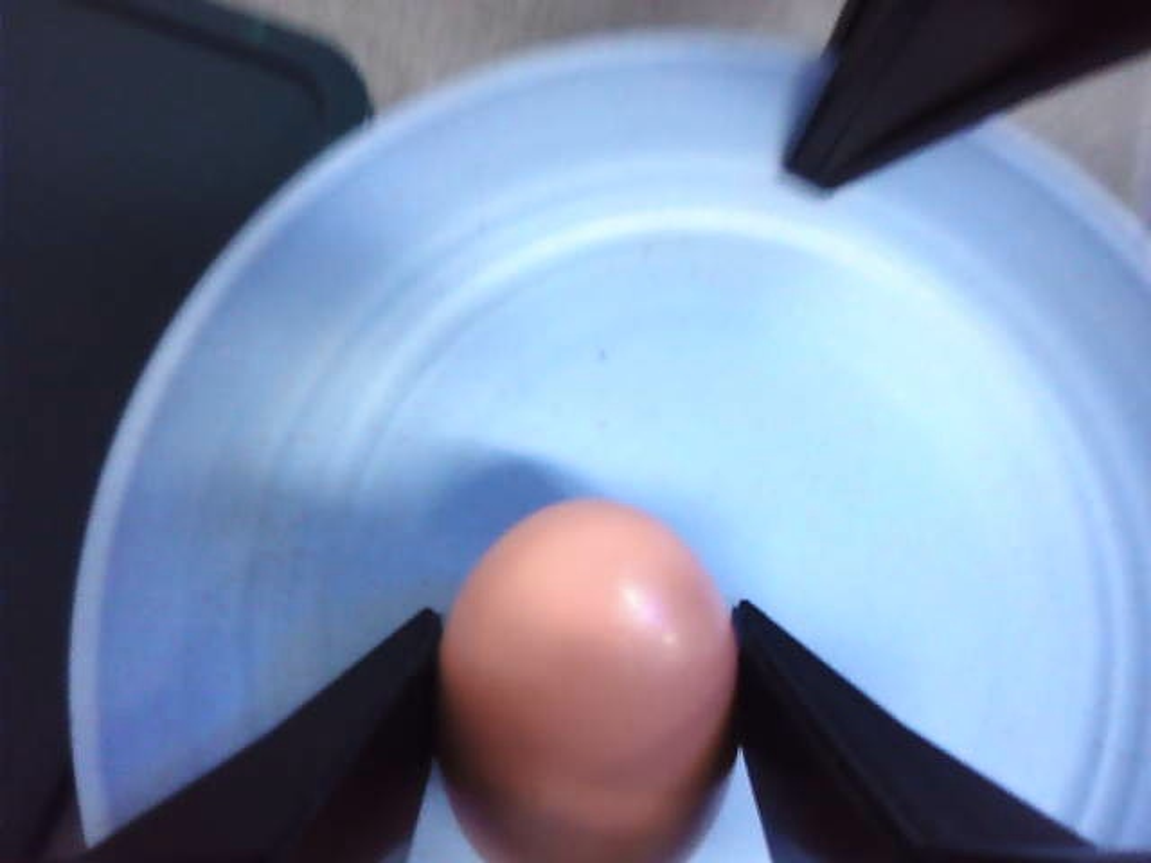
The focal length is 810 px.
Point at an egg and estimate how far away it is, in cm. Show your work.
Pixel: (590, 694)
Endpoints: (439, 681), (736, 681)
Size in the image = 736 − 439 = 297 px
Actual size ≈ 3.9 cm
Depth = focal length × actual size ÷ size in the image = 810 × 3.9 ÷ 297 = 10.6 cm
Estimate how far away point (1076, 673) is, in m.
0.166
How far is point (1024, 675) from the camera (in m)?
0.165
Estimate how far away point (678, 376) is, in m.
0.173
